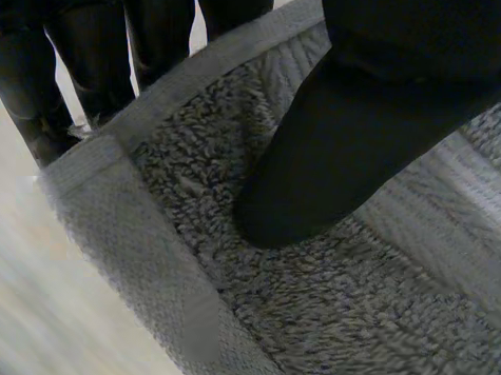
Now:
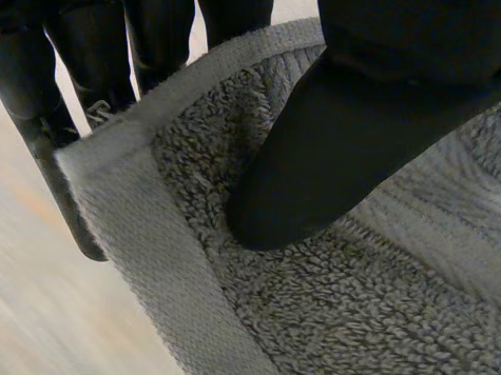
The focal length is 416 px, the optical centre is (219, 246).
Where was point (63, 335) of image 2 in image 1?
[5, 246]
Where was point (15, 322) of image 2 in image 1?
out of view
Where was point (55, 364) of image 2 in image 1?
out of view
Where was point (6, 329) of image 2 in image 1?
out of view
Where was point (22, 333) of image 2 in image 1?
out of view
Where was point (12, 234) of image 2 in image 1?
out of view
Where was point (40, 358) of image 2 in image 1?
out of view
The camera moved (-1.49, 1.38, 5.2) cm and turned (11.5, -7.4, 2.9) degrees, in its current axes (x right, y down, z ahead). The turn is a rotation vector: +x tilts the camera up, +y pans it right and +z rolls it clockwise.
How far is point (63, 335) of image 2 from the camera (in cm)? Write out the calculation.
Match in image 1: (5, 246)
Lens distortion: small
With the camera's turn undone = (5, 246) rotated by (-11.5, 7.4, -2.9) degrees = (68, 338)
Disparity in x = 68 - 63 = 5 px, too small to triangulate
Estimated depth ≈ 48.7 cm
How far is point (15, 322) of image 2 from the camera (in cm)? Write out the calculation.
Match in image 1: out of view, so can't triangulate
Estimated depth ≈ 49.0 cm
